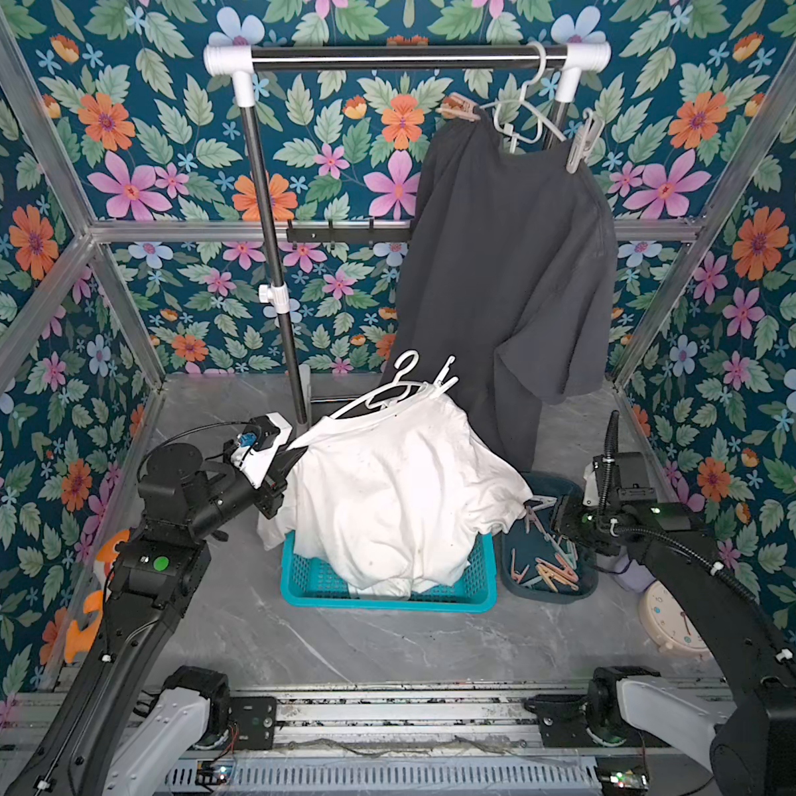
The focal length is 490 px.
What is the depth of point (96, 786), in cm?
41.3
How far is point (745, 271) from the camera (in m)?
0.868
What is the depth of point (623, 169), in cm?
87.8
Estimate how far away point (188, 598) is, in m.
0.528
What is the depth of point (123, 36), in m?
0.718
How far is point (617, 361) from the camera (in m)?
1.234
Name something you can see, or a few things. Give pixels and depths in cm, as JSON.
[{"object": "dark grey t-shirt", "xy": [507, 288], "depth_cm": 71.0}, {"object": "white steel clothes rack", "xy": [575, 60], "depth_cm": 57.3}]
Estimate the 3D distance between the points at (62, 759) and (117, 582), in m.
0.148
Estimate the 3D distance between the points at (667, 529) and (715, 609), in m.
0.100
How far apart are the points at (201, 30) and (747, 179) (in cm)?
93.9
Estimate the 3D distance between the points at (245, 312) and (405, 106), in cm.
53.9
